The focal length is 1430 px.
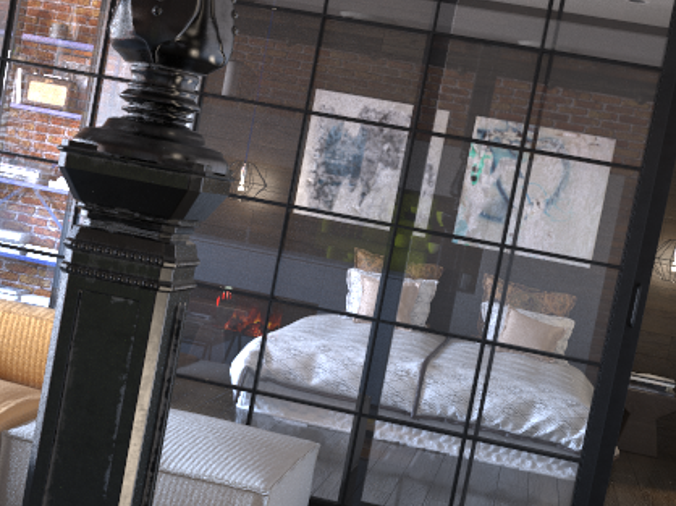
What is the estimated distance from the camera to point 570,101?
550cm

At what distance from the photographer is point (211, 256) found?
18.7 ft

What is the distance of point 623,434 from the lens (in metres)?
9.25

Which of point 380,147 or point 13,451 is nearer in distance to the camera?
point 13,451

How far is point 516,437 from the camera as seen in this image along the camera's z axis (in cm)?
554

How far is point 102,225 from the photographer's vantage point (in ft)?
6.27

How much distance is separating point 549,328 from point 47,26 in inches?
91.8

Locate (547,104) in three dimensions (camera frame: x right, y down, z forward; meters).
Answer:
(0.79, -0.56, 5.51)

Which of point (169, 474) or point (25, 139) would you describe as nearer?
point (169, 474)

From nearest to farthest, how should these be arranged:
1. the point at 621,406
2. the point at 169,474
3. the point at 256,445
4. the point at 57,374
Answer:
the point at 57,374, the point at 169,474, the point at 256,445, the point at 621,406

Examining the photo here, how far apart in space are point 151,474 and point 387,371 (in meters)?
3.63

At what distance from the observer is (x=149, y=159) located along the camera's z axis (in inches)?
73.2

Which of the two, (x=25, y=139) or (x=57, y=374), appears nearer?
(x=57, y=374)

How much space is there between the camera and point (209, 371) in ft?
18.7

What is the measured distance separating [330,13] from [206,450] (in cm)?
192

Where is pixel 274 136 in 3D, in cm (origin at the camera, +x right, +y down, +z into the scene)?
(-25, -46, 566)

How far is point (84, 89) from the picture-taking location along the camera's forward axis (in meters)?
5.77

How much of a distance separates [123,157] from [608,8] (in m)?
3.92

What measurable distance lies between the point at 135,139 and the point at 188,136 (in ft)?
0.28

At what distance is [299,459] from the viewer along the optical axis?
4.93 metres

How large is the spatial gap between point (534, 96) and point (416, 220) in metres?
0.65

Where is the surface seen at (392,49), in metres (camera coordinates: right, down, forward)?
(0.21, -0.78, 5.59)

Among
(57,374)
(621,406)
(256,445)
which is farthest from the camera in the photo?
(621,406)
